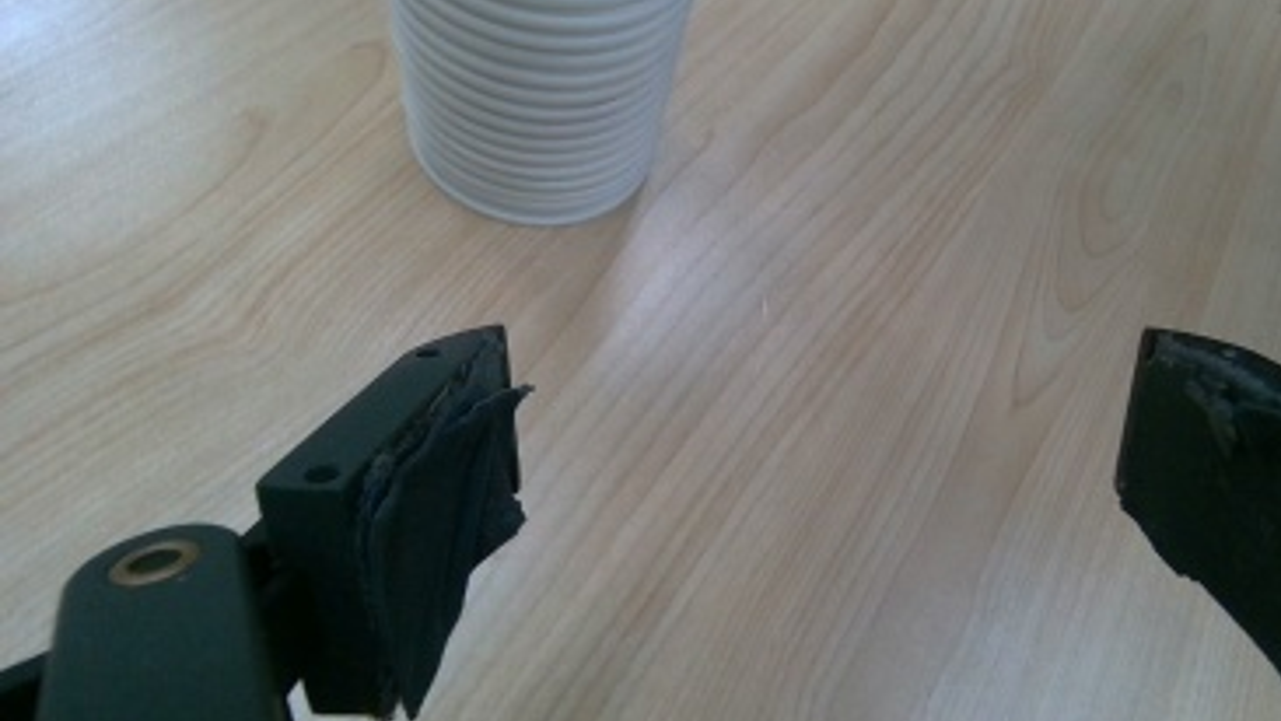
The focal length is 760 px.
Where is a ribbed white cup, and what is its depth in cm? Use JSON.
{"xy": [537, 19], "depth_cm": 15.5}
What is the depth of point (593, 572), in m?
0.18
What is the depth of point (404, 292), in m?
0.20
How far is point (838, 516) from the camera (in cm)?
20.1
